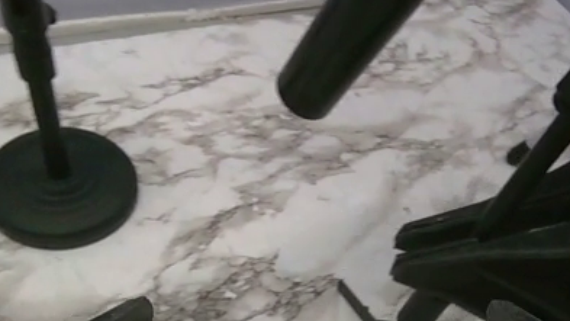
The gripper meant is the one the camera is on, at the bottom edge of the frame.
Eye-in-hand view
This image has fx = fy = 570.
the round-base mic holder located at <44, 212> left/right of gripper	Left
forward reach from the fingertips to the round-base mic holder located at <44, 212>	19.9 cm
